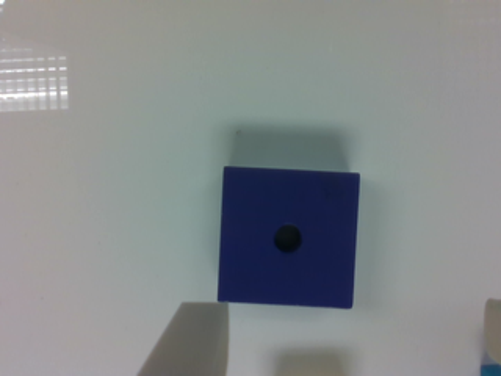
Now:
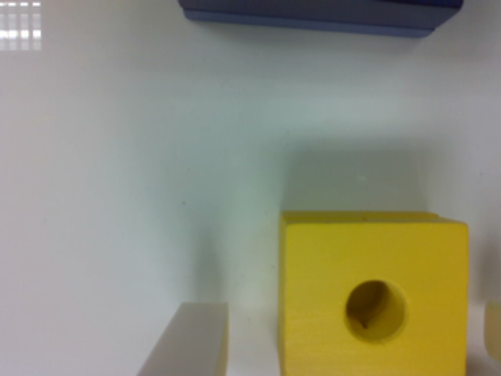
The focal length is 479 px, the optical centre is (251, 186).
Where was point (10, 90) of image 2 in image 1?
[133, 329]
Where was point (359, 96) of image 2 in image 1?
[311, 327]
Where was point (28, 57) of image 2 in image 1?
[142, 313]
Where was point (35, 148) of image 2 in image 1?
[146, 358]
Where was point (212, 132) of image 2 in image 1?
[236, 347]
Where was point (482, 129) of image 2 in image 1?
[376, 343]
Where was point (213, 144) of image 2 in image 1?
[236, 354]
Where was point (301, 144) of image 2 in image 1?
[282, 352]
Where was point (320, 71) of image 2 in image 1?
[290, 315]
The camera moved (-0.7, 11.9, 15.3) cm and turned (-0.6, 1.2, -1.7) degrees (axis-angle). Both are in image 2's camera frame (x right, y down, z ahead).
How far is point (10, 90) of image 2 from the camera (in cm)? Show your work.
In image 1: (133, 329)
Lens distortion: small
Corrected for the turn = (133, 329) rotated by (0.6, -1.2, 1.7) degrees = (119, 321)
Disparity in y = 321 - 90 = 231 px
Pixels from centre = 321 - 186 = 135 px
Depth = (focal length · move down - pixels from centre · move ahead) / disparity = (479 · 11.9 - 135 · 15.3) / 231 = (5700.1 - 2065.5) / 231 = 3634.6 / 231 = 15.7 cm
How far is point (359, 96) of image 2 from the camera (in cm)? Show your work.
In image 1: (311, 327)
Lens distortion: small
Corrected for the turn = (311, 327) rotated by (0.6, -1.2, 1.7) degrees = (297, 323)
Disparity in y = 323 - 96 = 227 px
Pixels from centre = 323 - 186 = 137 px
Depth = (focal length · move down - pixels from centre · move ahead) / disparity = (479 · 11.9 - 137 · 15.3) / 227 = (5700.1 - 2096.1) / 227 = 3604 / 227 = 15.9 cm
